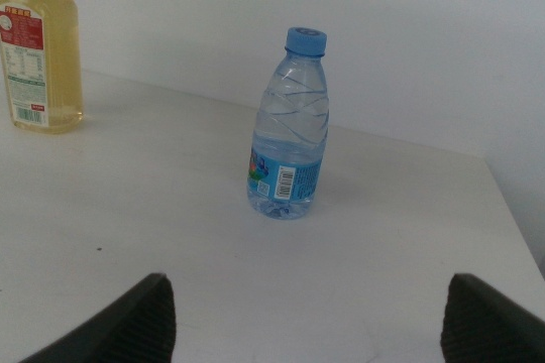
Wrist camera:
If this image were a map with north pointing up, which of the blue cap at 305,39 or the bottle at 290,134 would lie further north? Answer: the blue cap
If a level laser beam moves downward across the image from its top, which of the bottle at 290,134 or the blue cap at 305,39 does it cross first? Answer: the blue cap
